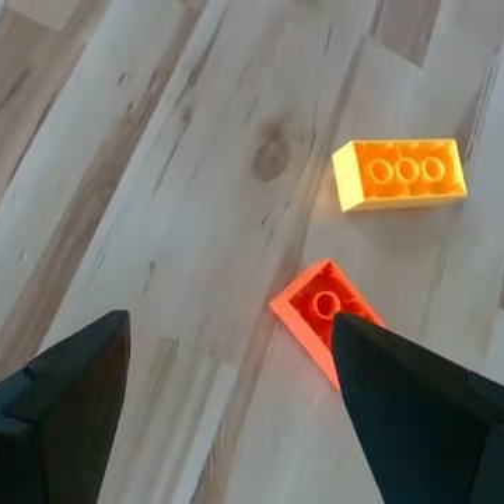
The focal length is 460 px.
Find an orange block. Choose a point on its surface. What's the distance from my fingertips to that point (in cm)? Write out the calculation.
Where the fingertips would meet: at (239, 335), depth ≈ 11.0 cm
Orange block: at (321, 294), depth ≈ 20.9 cm
Forward = object depth − fingertip depth = 20.9 − 11.0 = 9.9 cm
Right of the fingertips ≈ 4.7 cm
Down from the fingertips ≈ -0.1 cm
Total distance = √(forward² + right² + down²) = √(9.9² + 4.7² + (-0.1)²) = 11.0 cm
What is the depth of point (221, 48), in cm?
24.5
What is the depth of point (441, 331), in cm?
24.6
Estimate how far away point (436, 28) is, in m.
0.283
